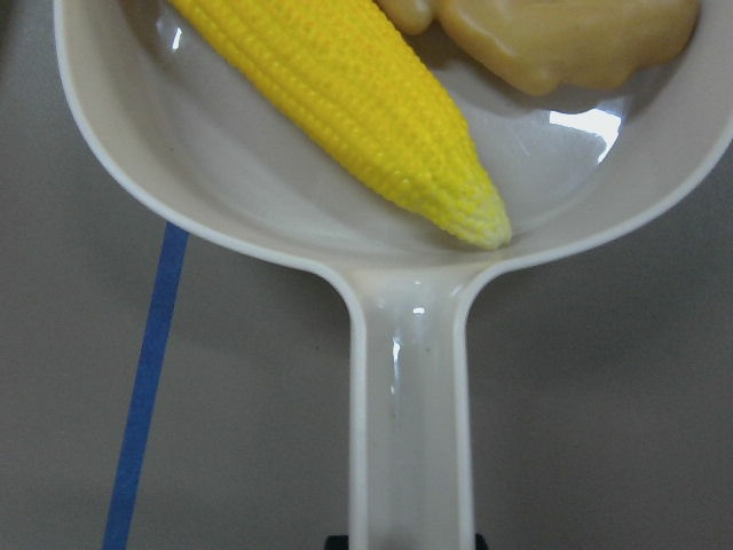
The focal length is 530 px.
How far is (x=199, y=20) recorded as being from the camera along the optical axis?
0.186m

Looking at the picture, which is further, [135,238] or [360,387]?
[135,238]

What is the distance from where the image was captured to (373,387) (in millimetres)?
146

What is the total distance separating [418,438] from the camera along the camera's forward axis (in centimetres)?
14.5

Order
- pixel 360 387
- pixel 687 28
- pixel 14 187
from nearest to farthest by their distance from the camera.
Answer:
pixel 360 387
pixel 687 28
pixel 14 187

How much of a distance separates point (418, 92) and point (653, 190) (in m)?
0.079

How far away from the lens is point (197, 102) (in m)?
0.204

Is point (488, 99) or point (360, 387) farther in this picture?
point (488, 99)

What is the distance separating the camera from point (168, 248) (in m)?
0.219

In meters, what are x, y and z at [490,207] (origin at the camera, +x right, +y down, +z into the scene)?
(0.042, -0.024, 0.179)

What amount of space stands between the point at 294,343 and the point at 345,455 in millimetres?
49

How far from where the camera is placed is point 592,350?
0.207 metres

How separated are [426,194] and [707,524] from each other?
0.166 metres

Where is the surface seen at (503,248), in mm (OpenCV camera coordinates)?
(46, -10, 179)

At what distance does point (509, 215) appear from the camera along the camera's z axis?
0.202 meters

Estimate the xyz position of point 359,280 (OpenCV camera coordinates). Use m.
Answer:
(-0.002, 0.001, 0.151)

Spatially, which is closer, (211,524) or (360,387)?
(360,387)

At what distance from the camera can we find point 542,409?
0.680 ft

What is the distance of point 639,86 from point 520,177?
54mm

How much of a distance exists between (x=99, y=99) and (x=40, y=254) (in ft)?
0.298

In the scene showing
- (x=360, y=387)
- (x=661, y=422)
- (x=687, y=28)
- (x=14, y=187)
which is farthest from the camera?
(x=14, y=187)

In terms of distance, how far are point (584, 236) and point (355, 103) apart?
0.272ft

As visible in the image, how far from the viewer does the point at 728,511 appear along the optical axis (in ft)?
0.662
